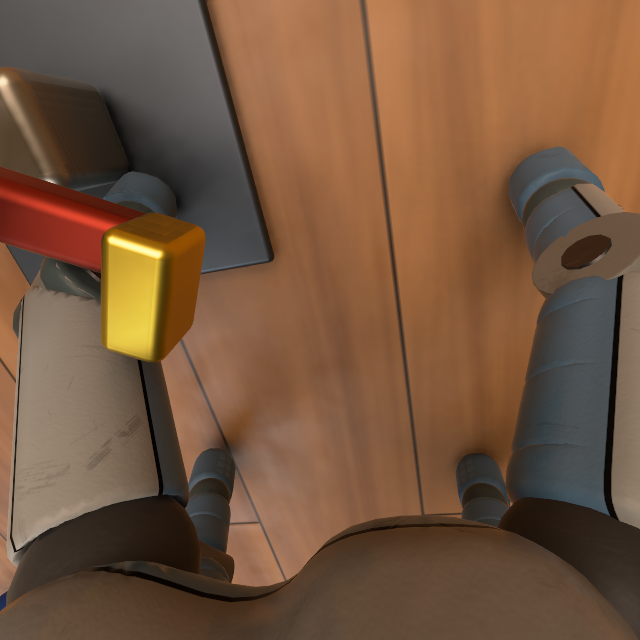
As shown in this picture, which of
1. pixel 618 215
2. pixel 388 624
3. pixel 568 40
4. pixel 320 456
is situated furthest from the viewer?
pixel 320 456

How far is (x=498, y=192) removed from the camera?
0.125 meters

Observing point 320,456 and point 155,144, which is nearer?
point 155,144

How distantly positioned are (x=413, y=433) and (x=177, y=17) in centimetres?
18.8

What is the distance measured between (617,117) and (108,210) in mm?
146

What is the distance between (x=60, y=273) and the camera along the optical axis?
0.065 metres

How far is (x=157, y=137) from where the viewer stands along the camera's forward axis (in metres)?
0.122

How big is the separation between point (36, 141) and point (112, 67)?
1.64 inches

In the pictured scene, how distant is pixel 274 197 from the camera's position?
132 mm

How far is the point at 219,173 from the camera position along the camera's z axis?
0.126 metres

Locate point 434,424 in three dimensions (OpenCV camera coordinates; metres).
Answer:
(0.056, 0.052, 0.176)

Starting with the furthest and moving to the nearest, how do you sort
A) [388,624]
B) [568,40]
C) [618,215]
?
1. [568,40]
2. [618,215]
3. [388,624]

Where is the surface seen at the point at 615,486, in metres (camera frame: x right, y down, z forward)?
(0.035, 0.020, 0.043)

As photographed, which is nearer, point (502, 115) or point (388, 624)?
point (388, 624)

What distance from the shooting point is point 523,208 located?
0.346 feet

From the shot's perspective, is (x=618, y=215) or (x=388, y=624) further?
(x=618, y=215)

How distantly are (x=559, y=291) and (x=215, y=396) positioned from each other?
0.511 feet

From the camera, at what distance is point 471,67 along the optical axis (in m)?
0.109

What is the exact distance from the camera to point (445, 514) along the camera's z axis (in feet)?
0.674

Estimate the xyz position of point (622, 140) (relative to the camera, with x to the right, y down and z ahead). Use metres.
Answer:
(0.097, -0.058, 0.115)

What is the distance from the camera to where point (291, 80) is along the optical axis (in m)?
0.115

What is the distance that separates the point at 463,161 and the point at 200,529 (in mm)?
165

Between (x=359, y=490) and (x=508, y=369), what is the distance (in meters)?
0.107
